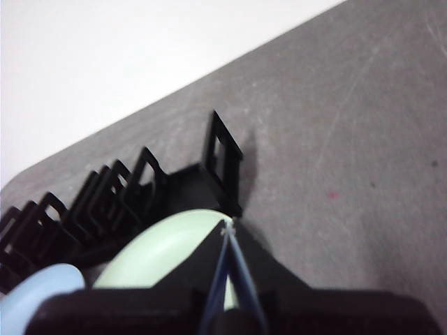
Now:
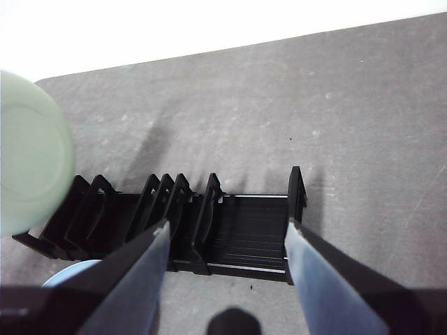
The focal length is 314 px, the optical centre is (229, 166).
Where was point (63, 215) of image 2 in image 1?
[11, 233]
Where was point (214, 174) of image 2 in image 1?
[145, 148]
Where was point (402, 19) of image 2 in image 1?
[306, 20]
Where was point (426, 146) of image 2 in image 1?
[337, 80]
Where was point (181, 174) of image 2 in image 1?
[119, 163]
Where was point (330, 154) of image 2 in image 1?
[260, 117]
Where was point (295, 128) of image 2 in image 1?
[229, 114]
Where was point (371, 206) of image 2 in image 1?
[298, 136]
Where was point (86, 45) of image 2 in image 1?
[55, 125]
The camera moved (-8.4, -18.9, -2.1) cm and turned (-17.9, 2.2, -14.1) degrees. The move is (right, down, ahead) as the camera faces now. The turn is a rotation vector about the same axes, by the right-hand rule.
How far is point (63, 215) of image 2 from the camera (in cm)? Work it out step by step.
In image 1: (11, 233)
Lens distortion: small
Without the rotation = (11, 233) rotated by (17.9, -2.2, 14.1) degrees = (-7, 77)
Disparity in y = 77 − 215 = -138 px
Pixels from centre = 77 − 166 = -89 px
Depth = (focal length × move down − pixels from centre × move ahead) ÷ disparity = (314 × (-18.9) − (-89) × (-2.1)) ÷ (-138) = (-5934.6 − 186.9) ÷ (-138) = -6121.5 ÷ (-138) = 44.4 cm
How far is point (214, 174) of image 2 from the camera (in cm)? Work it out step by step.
In image 1: (145, 148)
Lens distortion: small
Without the rotation = (145, 148) rotated by (17.9, -2.2, 14.1) degrees = (145, 20)
Disparity in y = 20 − 174 = -154 px
Pixels from centre = 20 − 166 = -146 px
Depth = (focal length × move down − pixels from centre × move ahead) ÷ disparity = (314 × (-18.9) − (-146) × (-2.1)) ÷ (-154) = (-5934.6 − 306.6) ÷ (-154) = -6241.2 ÷ (-154) = 40.5 cm
